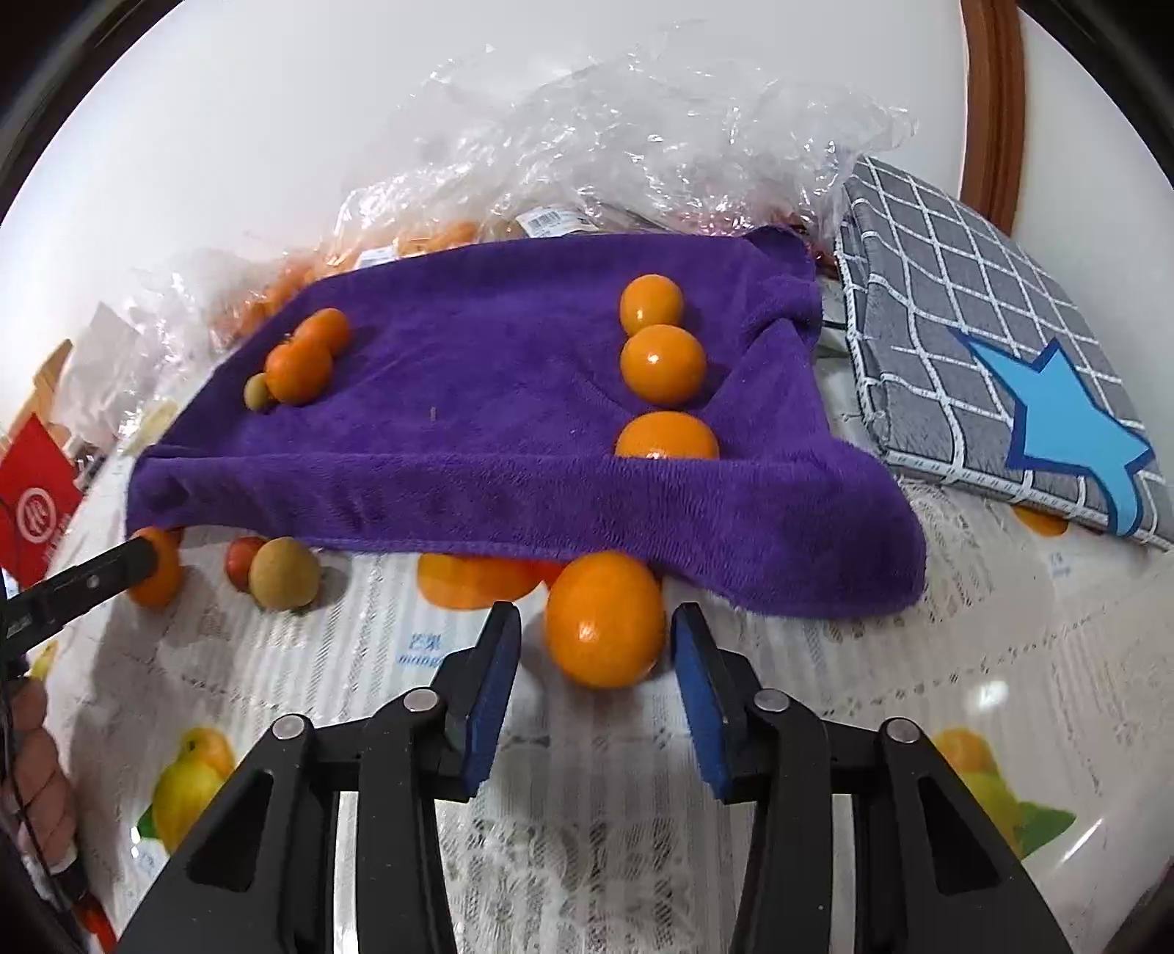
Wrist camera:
With a depth crop keeping only points closer than some threshold, which of the smaller orange at 650,299 or the yellow-green fruit at 283,574 could be kept while the other is removed?
=> the yellow-green fruit
If the image's left-right axis were kept as is, which side of the small orange at 605,610 would the yellow-green fruit at 283,574 be on: left or right?
=> left
If the photo were rotated 360 degrees, which side would the yellow-green fruit at 283,574 end up on, right or left?
=> left
If I tell someone to run a cable straight from the camera to one object, which needs less cable, the smaller orange at 650,299 or the yellow-green fruit at 283,574?
=> the yellow-green fruit
